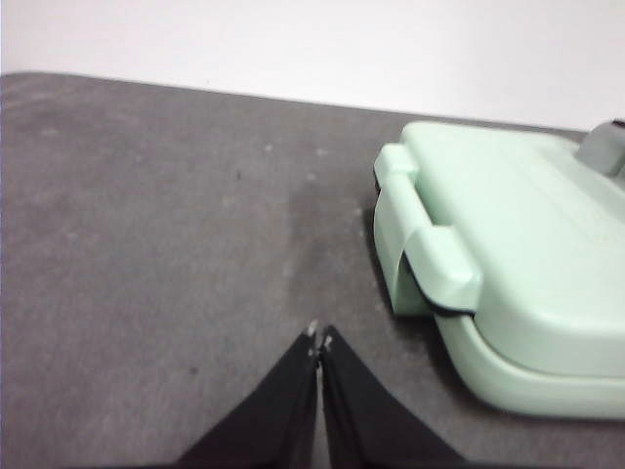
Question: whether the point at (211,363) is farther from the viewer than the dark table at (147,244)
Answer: Nope.

